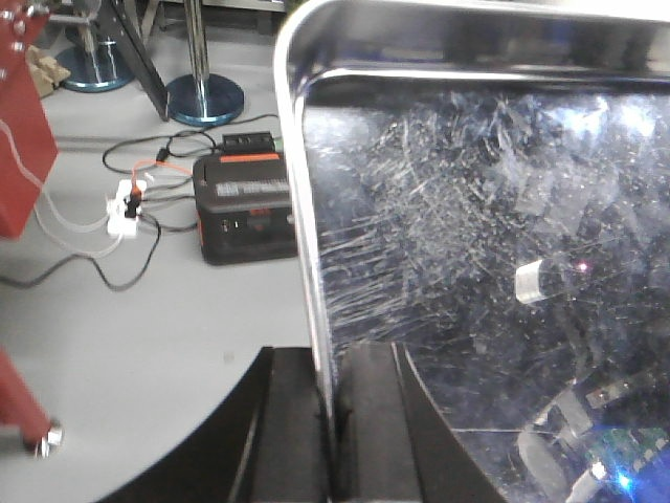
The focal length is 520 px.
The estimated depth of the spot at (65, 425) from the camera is 122.7 cm.
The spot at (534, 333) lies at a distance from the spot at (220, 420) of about 15.5 cm.
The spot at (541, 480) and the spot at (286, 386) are 14.8 cm apart.
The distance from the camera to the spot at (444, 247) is 18.6 cm.
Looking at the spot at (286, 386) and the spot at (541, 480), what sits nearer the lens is the spot at (286, 386).
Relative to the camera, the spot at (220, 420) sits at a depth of 8.6 cm.
